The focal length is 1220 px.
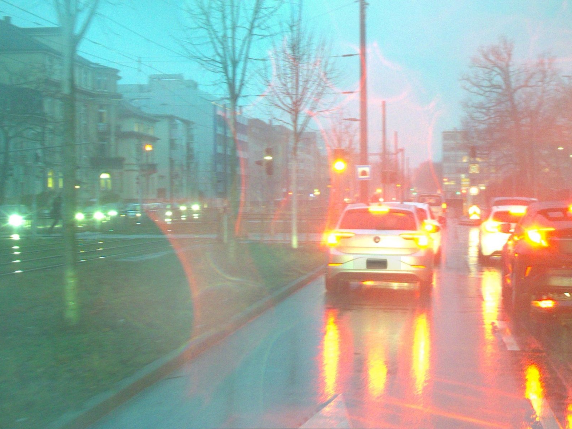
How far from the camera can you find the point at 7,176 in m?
51.6

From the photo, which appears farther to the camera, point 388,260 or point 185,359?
point 388,260

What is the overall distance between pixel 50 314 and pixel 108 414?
6.96 meters

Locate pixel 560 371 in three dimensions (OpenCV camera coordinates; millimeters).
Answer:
(3458, 1969, 15433)

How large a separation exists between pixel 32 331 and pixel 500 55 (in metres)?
57.7

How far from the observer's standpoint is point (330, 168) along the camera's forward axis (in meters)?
49.7

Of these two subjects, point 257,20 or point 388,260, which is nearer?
point 388,260

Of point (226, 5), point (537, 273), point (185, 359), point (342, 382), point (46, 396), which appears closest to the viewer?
point (46, 396)

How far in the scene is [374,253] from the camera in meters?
18.9

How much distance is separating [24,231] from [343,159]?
42.5ft

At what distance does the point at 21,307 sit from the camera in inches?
624

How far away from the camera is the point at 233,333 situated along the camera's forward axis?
1323cm

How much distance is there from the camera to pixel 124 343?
11.9m

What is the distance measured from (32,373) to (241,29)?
1381cm

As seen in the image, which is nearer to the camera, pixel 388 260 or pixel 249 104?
pixel 388 260

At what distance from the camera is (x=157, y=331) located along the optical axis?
12.7 metres

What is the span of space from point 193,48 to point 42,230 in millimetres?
22628

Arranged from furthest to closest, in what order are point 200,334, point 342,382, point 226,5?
1. point 226,5
2. point 342,382
3. point 200,334

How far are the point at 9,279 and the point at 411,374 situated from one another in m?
7.28

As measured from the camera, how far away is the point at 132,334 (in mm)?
12511

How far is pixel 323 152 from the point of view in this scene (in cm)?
4957

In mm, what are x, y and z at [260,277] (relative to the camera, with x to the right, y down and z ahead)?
(-453, 1100, 21364)

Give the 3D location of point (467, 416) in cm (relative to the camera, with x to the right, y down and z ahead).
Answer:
(130, 143, 877)
